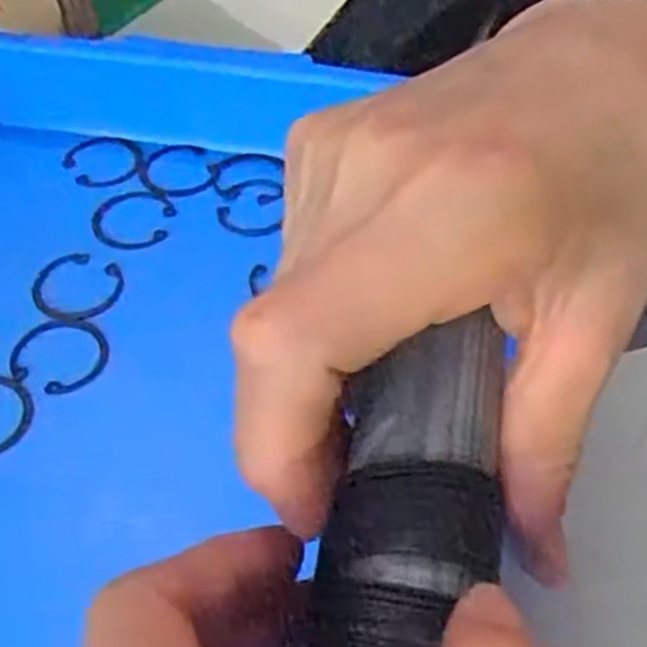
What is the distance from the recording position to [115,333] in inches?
13.50

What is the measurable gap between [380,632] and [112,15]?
42.6 centimetres

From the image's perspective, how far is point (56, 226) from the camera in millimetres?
384

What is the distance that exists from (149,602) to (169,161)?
0.311 meters

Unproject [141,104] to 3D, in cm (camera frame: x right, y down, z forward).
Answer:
(-8.3, -10.0, 40.9)

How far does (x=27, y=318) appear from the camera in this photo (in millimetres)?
348

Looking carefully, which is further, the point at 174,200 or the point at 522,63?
the point at 174,200

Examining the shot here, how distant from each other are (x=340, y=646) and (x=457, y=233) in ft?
0.248

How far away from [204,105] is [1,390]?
161 millimetres

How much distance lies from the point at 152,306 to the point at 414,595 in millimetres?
222

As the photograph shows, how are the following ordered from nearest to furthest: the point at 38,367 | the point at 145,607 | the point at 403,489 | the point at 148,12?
the point at 145,607, the point at 403,489, the point at 38,367, the point at 148,12

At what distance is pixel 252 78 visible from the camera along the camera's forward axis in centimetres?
39.4

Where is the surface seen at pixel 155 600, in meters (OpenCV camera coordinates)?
(-0.027, 0.044, 0.136)

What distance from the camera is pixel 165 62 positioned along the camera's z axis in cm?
39.6

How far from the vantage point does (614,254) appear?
0.171 m

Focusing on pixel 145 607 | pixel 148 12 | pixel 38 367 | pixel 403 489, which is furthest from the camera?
pixel 148 12

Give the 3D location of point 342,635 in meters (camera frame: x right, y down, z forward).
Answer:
(0.004, 0.056, 0.154)

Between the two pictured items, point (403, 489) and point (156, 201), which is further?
point (156, 201)

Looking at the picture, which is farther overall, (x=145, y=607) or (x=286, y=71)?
(x=286, y=71)

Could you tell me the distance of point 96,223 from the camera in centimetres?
38.8

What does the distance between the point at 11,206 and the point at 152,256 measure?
0.232 ft

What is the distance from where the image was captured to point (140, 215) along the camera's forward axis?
39.0 centimetres

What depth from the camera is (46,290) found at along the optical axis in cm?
36.1
